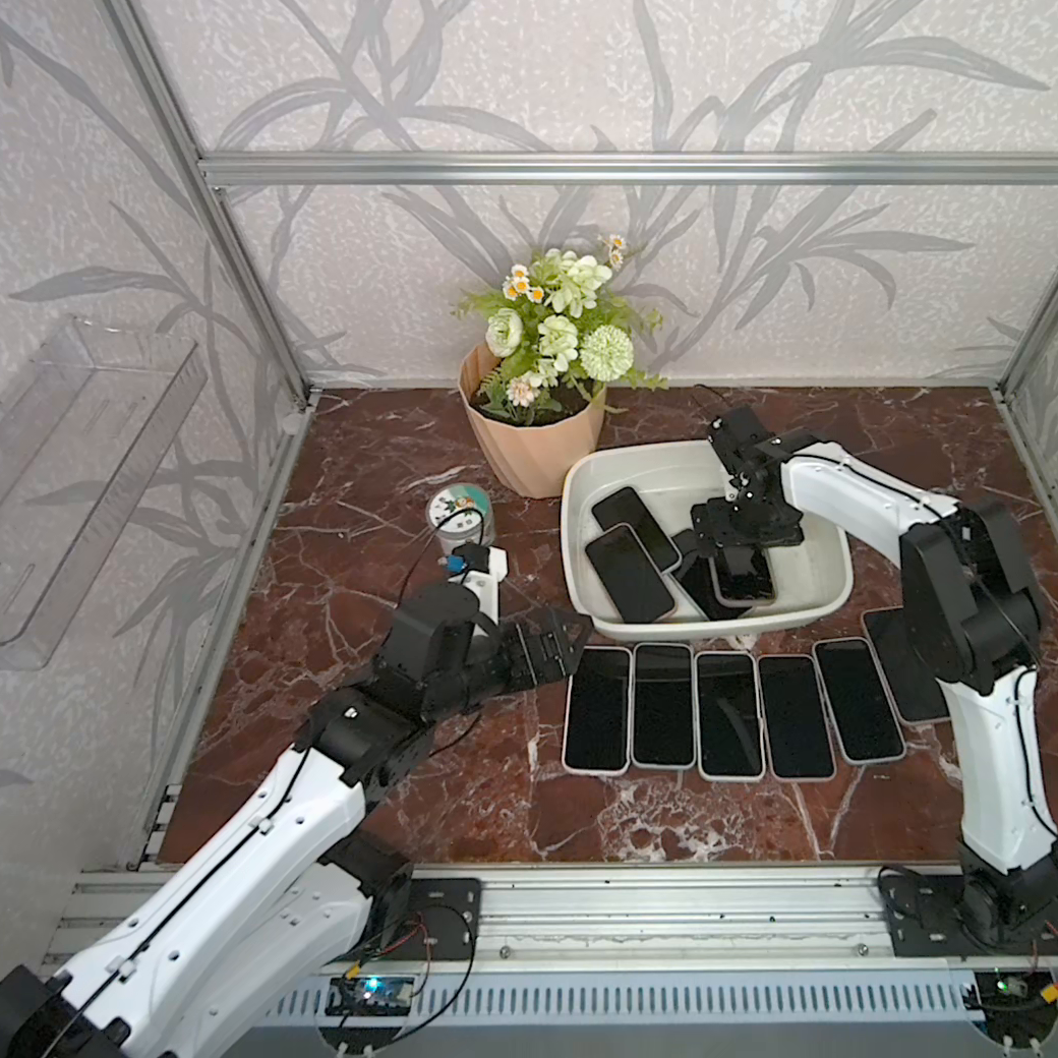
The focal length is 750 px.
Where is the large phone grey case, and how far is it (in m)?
(855, 691), 0.896 m
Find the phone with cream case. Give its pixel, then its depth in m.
(723, 674), 0.929 m
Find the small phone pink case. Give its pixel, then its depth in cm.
(755, 593), 94.9 cm
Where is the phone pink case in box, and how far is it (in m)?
(787, 690), 0.896 m
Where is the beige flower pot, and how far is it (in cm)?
(546, 459), 98.8 cm
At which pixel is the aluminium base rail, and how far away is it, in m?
(450, 931), 0.737 m
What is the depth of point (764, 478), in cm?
76.5
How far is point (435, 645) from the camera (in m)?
0.59
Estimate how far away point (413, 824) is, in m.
0.81
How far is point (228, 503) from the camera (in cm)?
107.5
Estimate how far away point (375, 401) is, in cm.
121.9
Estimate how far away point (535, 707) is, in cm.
89.2
